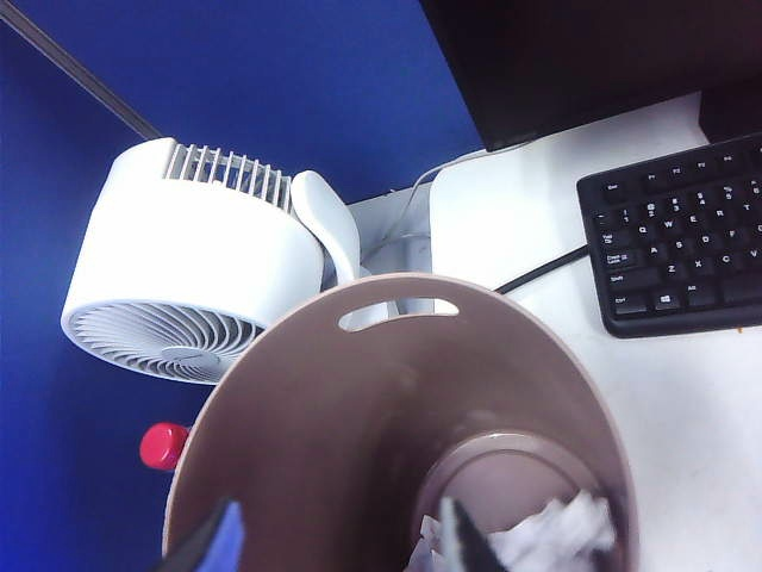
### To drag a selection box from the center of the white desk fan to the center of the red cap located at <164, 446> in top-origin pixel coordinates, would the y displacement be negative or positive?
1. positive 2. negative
1

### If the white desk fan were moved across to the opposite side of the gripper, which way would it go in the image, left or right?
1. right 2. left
1

